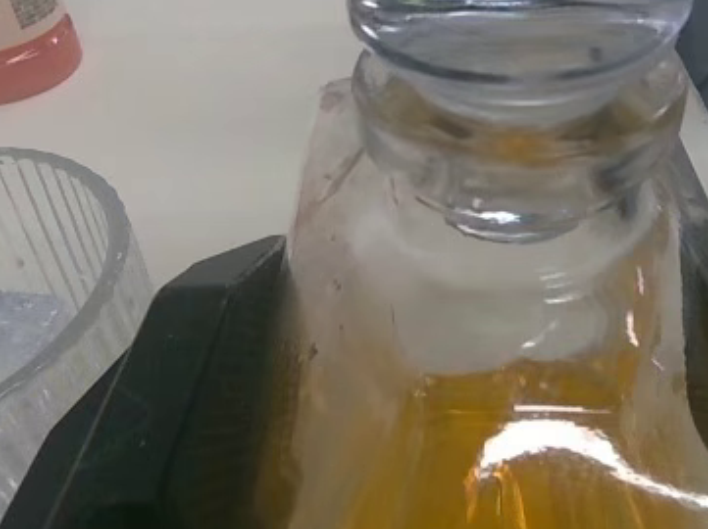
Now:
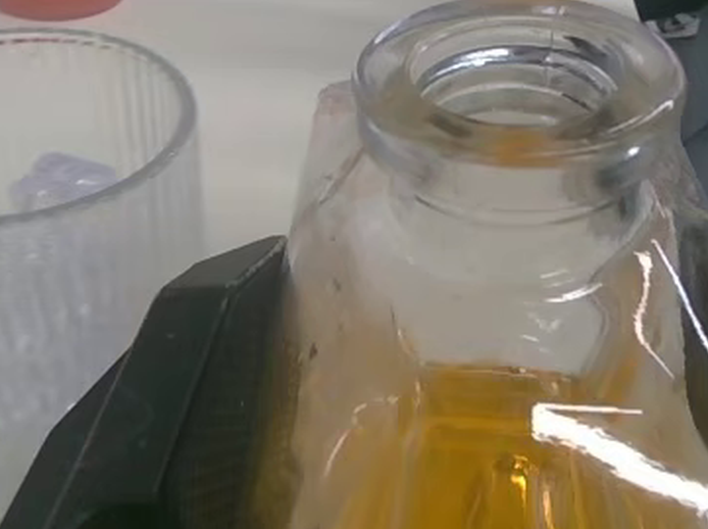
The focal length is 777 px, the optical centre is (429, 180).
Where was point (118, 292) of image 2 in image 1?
hidden
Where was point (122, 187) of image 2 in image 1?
[41, 359]
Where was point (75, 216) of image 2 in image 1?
out of view
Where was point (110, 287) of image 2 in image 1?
hidden
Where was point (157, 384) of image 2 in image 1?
on the gripper
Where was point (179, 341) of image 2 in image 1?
on the gripper
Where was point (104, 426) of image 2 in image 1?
on the gripper
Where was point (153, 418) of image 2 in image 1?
on the gripper
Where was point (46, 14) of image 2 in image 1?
out of view
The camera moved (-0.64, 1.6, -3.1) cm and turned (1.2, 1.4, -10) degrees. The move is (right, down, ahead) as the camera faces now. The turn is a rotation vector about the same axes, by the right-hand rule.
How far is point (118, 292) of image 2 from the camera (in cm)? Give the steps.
In image 1: hidden, so can't triangulate
Depth by eye: about 14.9 cm
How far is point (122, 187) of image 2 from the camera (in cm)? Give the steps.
In image 1: (41, 359)
Lens distortion: small
Without the rotation = (41, 359) rotated by (-1.2, -1.4, 10) degrees = (-12, 305)
Parallax in x = -12 - 122 = -134 px
Pixels from centre = -12 - 429 = -441 px
Depth = (focal length * move right - pixels from centre * move ahead) / parallax = (777 * (-0.64) - (-441) * (-3.1)) / (-134) = (-497.28 - 1367.1) / (-134) = -1864.38 / (-134) = 13.9 cm
